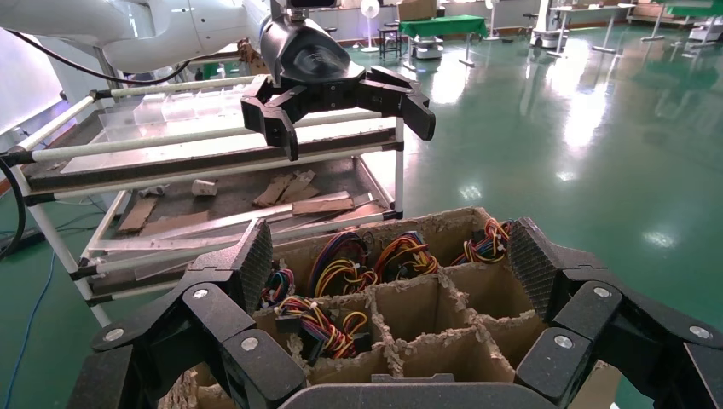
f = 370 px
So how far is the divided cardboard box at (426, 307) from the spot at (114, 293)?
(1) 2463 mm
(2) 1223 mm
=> 2
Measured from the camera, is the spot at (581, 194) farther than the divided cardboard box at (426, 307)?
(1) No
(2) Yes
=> 2
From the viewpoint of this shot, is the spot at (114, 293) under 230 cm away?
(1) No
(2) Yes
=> 2
